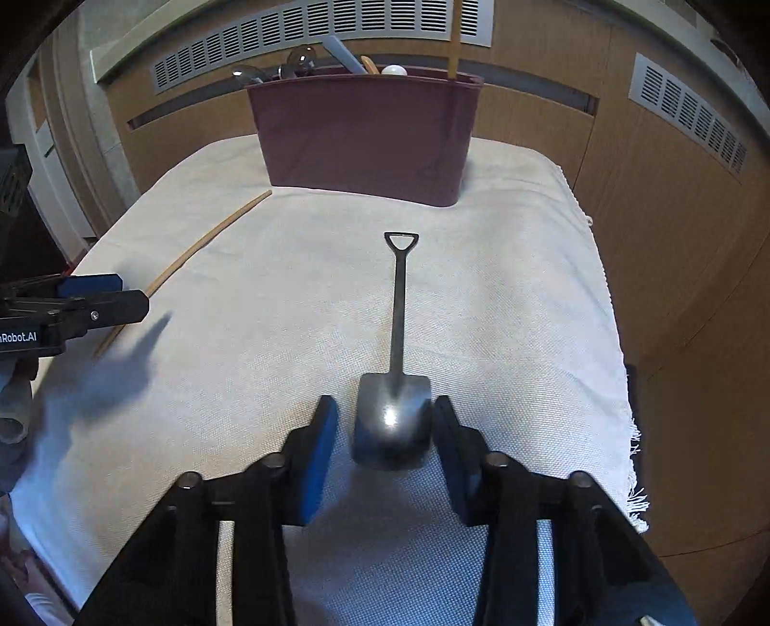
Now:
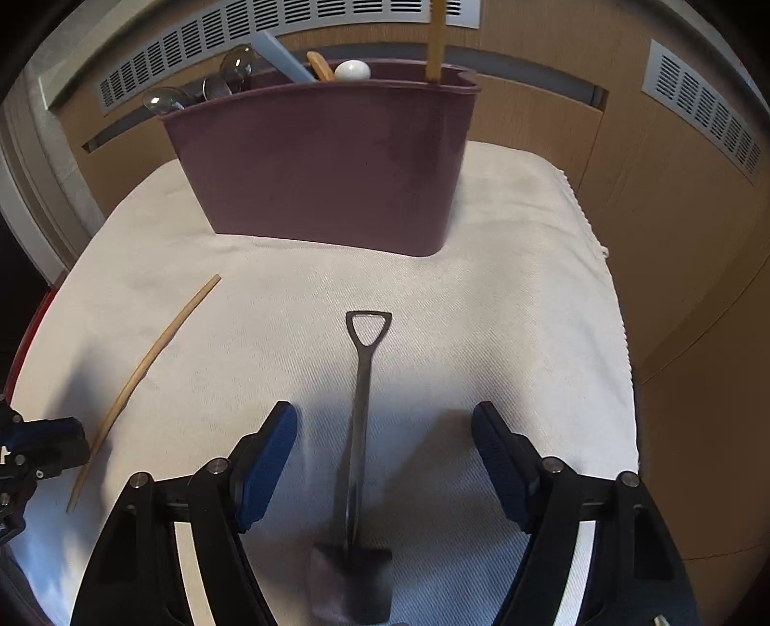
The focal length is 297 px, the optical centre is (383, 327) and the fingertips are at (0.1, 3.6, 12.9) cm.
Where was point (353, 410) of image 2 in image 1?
[392, 287]
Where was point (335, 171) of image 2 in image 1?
[379, 137]
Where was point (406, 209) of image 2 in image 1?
[427, 170]
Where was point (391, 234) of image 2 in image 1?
[416, 187]
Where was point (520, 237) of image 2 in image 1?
[518, 197]
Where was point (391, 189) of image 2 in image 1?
[420, 152]
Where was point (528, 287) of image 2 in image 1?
[523, 225]
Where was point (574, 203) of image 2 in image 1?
[565, 185]
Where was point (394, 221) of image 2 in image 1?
[421, 177]
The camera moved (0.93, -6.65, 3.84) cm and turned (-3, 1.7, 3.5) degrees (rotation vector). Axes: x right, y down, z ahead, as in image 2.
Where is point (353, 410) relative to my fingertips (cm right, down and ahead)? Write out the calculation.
In image 1: (392, 287)
Lens distortion: small
Corrected for the turn = (392, 287) rotated by (3, -1.7, -3.5) degrees = (380, 271)
Shift in y = 271 − 410 = -139 px
Pixels from centre = 271 − 327 = -56 px
Depth = (focal length × move down − pixels from centre × move ahead) / shift = (297 × (-6.65) − (-56) × 3.84) / (-139) = (-1975.05 − (-215.04)) / (-139) = -1760.01 / (-139) = 12.7 cm
Right of the camera ≈ -1.3 cm
Down from the camera ≈ 3.7 cm
From the fingertips = (right, down, depth) − fingertips = (-1.3, 3.7, 12.7) − (0.1, 3.6, 12.9) = (-1.4, 0.1, -0.2) cm
Would the fingertips close on that exact spot? yes
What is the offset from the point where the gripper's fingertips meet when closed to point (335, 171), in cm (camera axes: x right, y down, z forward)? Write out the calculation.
In image 1: (379, 137)
Lens distortion: too large to triangulate
Estimated depth ≈ 13.5 cm
Right of the camera ≈ -2.4 cm
Down from the camera ≈ -7.9 cm
From the fingertips = (right, down, depth) − fingertips = (-2.4, -7.9, 13.5) − (0.1, 3.6, 12.9) = (-2.5, -11.5, 0.6) cm
Would the fingertips close on that exact spot? no
